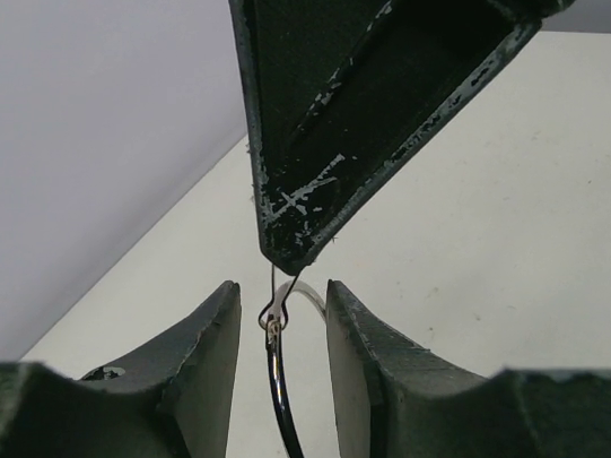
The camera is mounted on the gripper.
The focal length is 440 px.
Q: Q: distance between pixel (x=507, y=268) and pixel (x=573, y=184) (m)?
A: 0.113 m
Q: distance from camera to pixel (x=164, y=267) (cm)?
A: 65.3 cm
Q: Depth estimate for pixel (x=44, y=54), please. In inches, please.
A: 22.8 in
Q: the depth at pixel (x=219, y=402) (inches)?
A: 3.9 in
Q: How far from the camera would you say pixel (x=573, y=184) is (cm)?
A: 44.7 cm
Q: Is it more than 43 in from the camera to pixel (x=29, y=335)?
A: no
